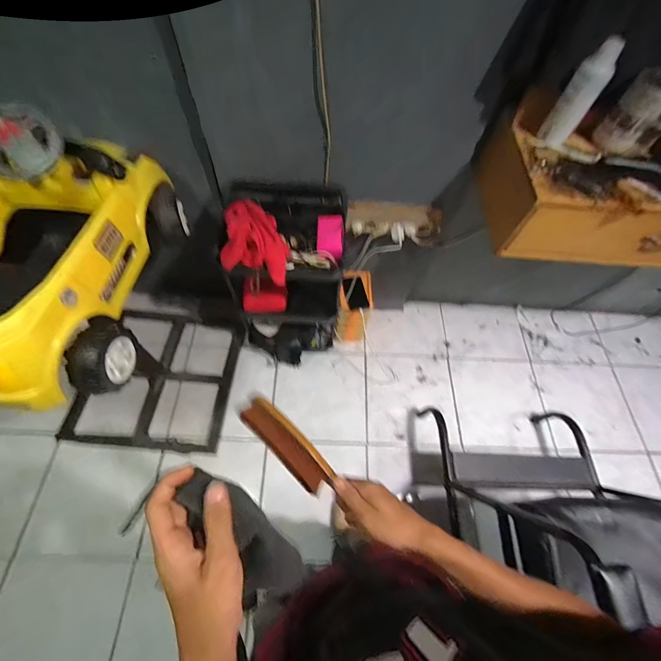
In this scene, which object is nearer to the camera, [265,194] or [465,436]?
[265,194]

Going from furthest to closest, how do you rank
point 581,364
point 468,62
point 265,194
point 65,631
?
point 581,364 > point 65,631 > point 265,194 > point 468,62

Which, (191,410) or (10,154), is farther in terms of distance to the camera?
(191,410)

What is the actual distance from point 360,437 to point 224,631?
1124mm

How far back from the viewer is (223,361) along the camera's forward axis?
56.79 inches

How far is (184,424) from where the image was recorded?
1298 mm

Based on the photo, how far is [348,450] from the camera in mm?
1298

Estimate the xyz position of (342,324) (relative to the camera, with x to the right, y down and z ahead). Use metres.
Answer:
(0.053, -0.026, 1.371)

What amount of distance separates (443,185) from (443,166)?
6.7 centimetres

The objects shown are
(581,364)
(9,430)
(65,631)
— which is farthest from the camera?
(581,364)

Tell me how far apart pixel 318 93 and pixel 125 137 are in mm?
588

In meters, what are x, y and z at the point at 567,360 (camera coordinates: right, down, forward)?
(1.102, 0.137, 1.493)

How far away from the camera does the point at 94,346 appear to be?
0.65m

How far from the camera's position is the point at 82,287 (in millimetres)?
644

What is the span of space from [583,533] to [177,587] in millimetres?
819

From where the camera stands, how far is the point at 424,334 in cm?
154.5

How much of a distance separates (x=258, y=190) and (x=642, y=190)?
3.067ft

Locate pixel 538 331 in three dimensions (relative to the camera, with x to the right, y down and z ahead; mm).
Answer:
(1007, 4, 1557)

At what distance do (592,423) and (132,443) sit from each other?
1.89 meters

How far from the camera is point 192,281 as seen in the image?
1476 millimetres

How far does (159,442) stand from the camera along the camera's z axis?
1225 millimetres

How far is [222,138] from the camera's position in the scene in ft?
2.79

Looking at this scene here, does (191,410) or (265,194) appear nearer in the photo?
(265,194)
